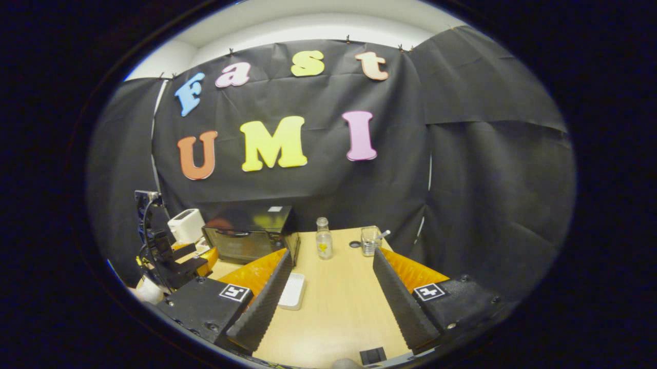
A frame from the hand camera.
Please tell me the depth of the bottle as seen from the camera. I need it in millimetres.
~575 millimeters
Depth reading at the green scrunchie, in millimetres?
no green scrunchie in this image
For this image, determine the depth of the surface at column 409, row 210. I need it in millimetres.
~929 millimeters
